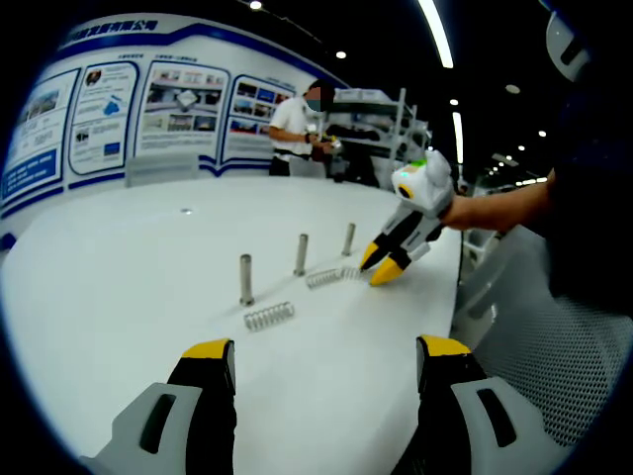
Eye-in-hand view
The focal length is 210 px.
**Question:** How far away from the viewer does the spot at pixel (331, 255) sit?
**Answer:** about 0.365 m

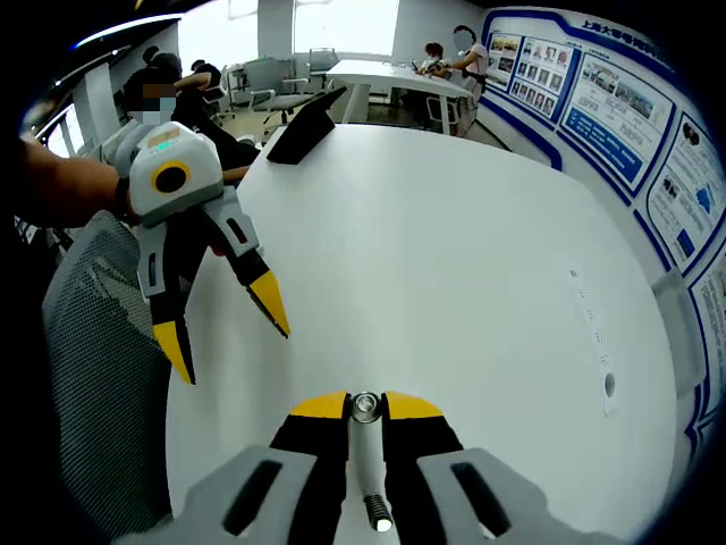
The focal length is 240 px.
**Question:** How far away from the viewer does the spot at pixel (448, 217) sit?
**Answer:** about 0.345 m

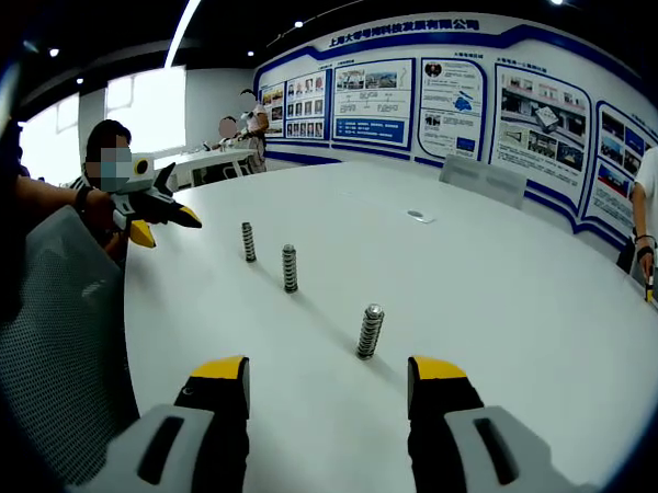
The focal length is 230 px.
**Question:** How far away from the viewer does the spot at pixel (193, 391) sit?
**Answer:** about 0.066 m

